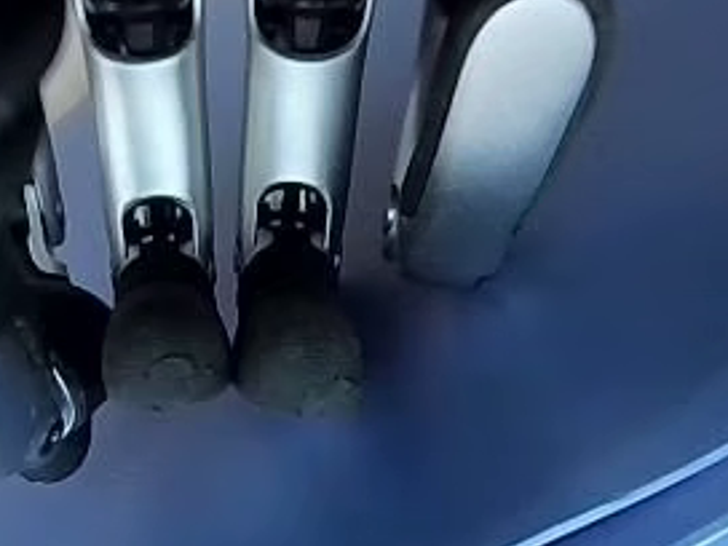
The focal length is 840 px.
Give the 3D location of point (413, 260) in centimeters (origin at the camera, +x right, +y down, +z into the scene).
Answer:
(0.6, -0.1, 11.5)

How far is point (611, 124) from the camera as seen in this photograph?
0.13 metres

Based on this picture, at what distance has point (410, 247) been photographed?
0.11 meters

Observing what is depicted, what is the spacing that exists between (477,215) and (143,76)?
0.137 feet

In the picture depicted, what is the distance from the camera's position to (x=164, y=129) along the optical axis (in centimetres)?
10.1

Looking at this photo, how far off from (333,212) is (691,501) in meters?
0.06

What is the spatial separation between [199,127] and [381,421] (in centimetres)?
4.3

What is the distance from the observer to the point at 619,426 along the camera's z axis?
0.09 m

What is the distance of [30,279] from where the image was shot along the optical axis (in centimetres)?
9.2

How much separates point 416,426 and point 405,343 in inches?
0.59

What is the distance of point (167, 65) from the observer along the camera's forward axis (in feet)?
0.32

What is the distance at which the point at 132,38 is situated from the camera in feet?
0.31

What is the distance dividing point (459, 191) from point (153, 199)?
1.40 inches

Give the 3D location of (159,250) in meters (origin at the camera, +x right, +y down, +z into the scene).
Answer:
(-0.025, -0.003, 0.107)

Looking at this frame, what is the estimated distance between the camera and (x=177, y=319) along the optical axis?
9.4cm

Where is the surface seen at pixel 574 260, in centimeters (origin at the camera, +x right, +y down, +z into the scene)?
(2.4, -0.1, 11.3)

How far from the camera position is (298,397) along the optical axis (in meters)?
0.10
